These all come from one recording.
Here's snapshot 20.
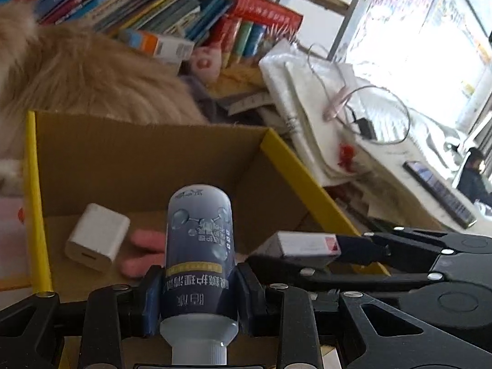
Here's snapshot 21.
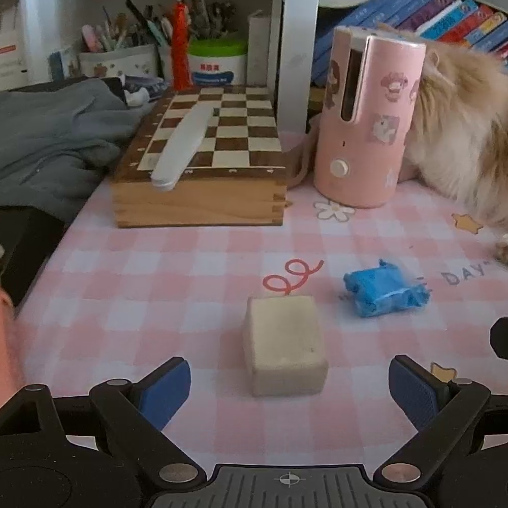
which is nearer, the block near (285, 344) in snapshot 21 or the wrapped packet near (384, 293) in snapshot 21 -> The block is closer to the camera.
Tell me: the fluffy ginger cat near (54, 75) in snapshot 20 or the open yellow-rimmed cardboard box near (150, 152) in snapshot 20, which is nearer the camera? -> Looks like the open yellow-rimmed cardboard box.
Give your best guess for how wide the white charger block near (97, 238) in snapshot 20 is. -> Around 4.3 cm, I'd say.
